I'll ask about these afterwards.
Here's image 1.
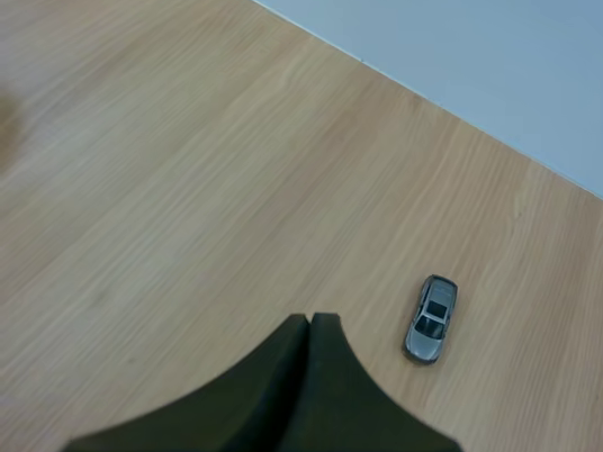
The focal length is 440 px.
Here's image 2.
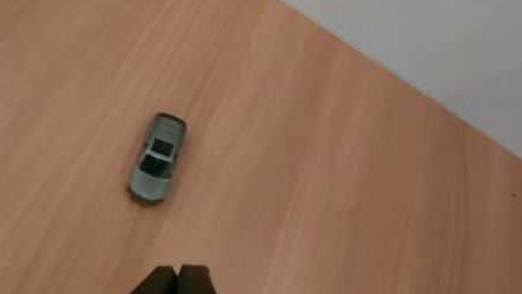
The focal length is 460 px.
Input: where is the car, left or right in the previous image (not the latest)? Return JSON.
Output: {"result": "right"}
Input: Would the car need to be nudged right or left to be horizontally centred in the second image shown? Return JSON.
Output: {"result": "right"}
